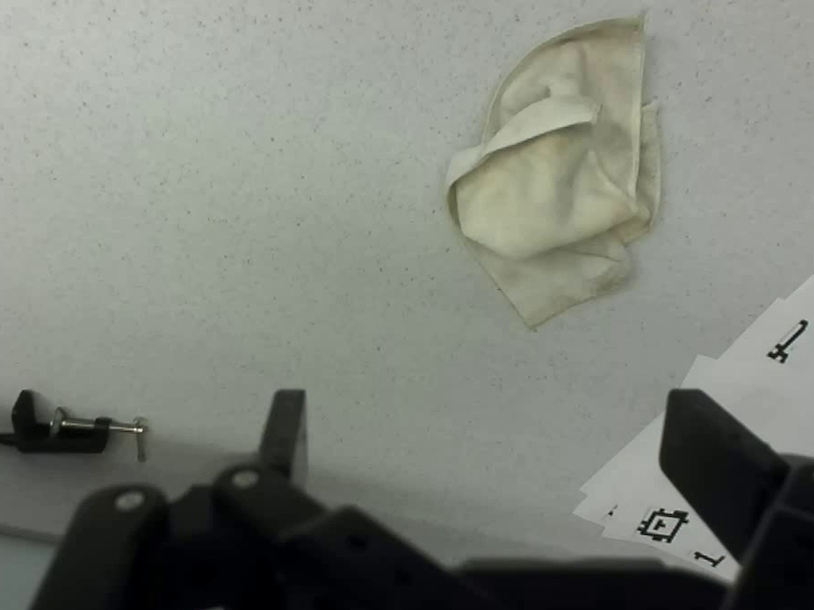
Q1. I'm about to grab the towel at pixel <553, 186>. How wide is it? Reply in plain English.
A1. The towel at pixel <553, 186> is roughly 15.1 cm across.

